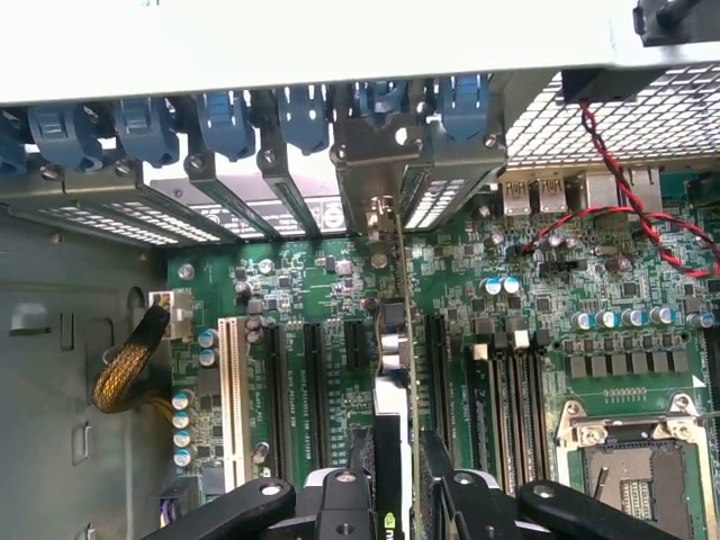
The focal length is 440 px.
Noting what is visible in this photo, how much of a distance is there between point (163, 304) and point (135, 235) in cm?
3.4

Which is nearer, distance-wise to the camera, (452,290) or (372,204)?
(372,204)

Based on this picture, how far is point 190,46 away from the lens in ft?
0.263

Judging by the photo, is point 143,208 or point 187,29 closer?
point 187,29

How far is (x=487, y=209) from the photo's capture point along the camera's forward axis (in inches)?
8.67

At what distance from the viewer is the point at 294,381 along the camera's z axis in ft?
0.740

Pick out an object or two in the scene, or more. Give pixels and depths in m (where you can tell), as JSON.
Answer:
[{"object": "motherboard", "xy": [540, 338], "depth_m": 0.211}, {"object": "gpu", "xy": [394, 343]}]

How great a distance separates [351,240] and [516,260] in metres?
0.086

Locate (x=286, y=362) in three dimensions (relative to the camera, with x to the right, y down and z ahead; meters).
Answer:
(-0.037, 0.045, 0.225)

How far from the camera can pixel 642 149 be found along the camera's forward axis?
0.603 ft

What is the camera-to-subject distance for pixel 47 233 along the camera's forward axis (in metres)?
0.153

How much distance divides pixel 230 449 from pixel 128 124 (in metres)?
0.160

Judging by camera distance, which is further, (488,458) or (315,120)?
(488,458)

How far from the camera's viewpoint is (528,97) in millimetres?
129

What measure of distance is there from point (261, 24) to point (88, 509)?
0.595ft

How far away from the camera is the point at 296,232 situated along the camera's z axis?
218 mm

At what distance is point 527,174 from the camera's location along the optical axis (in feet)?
0.680

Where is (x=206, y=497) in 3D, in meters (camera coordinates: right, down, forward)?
(-0.076, 0.111, 0.219)
